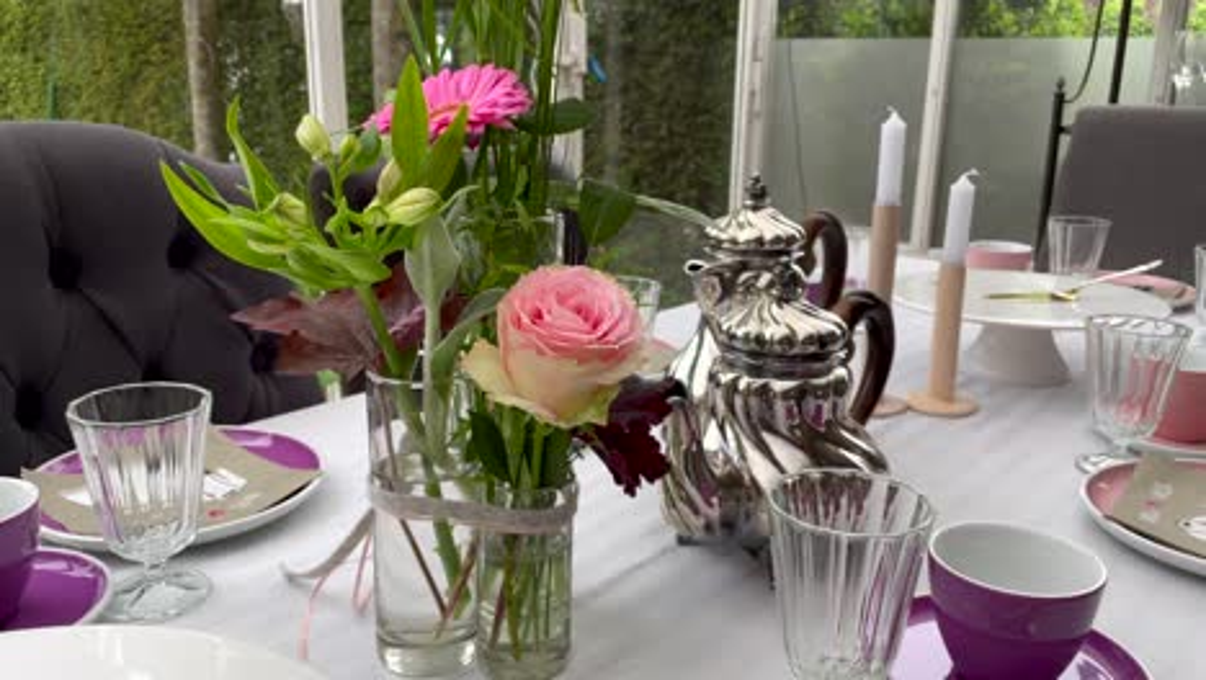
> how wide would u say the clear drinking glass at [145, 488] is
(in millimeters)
approximately 70 millimeters
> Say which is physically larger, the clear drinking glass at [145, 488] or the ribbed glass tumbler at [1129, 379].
the clear drinking glass
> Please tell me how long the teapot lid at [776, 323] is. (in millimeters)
approximately 84 millimeters
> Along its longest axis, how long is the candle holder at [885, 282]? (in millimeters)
approximately 185 millimeters
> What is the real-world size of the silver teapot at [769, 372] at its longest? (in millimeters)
approximately 219 millimeters
